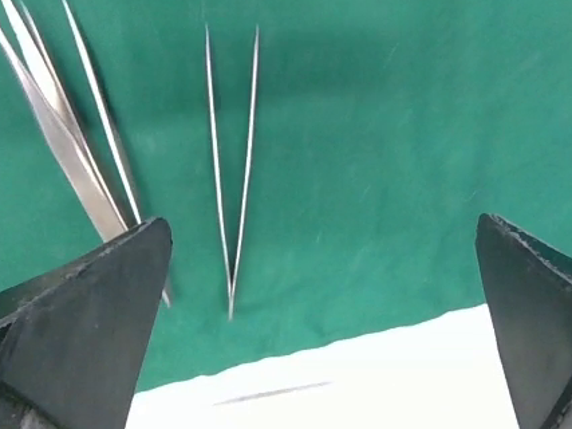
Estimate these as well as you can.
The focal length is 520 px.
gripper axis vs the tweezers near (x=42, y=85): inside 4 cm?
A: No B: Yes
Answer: A
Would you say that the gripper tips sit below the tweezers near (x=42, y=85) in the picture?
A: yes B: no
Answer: A
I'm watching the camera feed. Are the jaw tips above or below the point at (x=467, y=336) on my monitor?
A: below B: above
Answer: B
